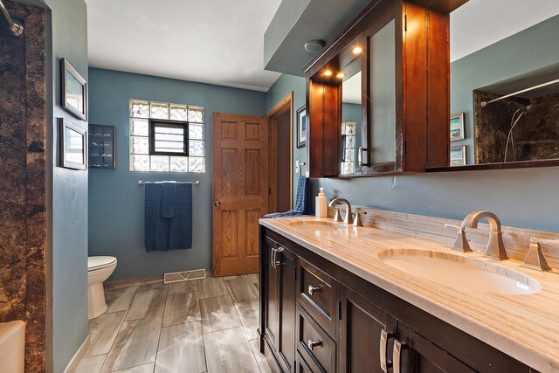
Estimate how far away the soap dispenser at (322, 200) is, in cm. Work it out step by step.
Endpoints: (321, 187), (321, 218)
Actual span ≈ 22.8 cm
Span in the image = 218 − 187 = 31 px
Focal length ≈ 250 px
Distance = focal length × actual span ÷ span in the image = 250 × 22.8 ÷ 31 = 183.9 cm
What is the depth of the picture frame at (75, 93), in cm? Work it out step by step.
Endpoints: (61, 58), (86, 121)
Actual span ≈ 41.7 cm
Span in the image = √((86 − 61)² + (121 − 58)²) = 68 px
Distance = focal length × actual span ÷ span in the image = 250 × 41.7 ÷ 68 = 153.3 cm
